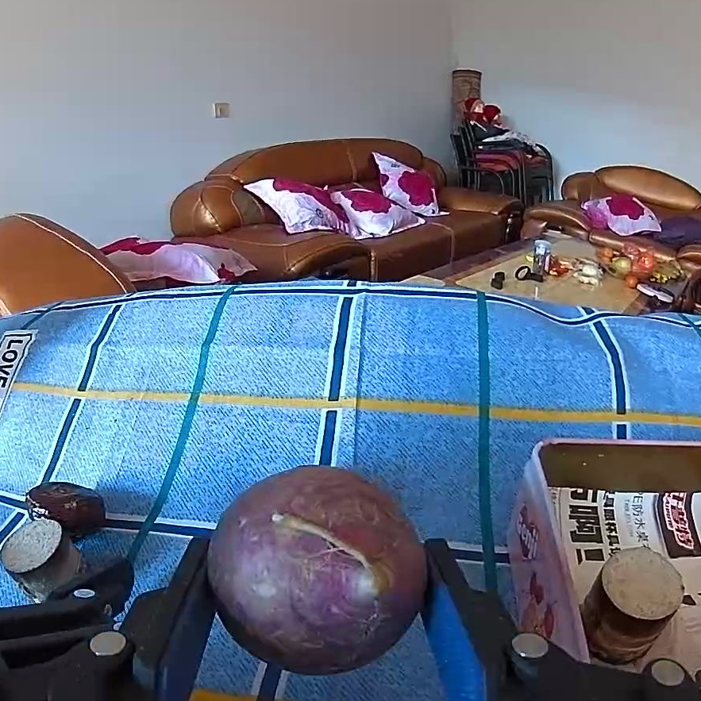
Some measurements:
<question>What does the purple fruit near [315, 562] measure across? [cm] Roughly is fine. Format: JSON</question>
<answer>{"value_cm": 4}</answer>
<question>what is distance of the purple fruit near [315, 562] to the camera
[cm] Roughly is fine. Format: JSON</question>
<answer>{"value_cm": 9}</answer>
